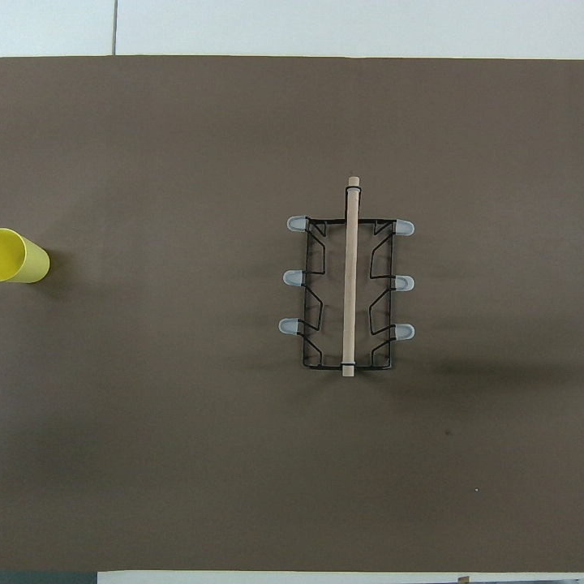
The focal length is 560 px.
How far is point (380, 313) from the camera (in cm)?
85.1
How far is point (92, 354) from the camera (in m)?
0.842
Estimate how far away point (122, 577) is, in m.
0.807
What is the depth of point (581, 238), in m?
0.871
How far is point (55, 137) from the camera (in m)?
0.883
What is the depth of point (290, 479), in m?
0.826
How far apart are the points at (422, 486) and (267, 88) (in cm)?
66.4
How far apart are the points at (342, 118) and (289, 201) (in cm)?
15.9
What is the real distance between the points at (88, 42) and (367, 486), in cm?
83.2
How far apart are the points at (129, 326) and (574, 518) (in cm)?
72.4
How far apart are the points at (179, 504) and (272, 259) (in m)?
0.388
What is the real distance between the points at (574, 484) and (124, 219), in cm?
79.6
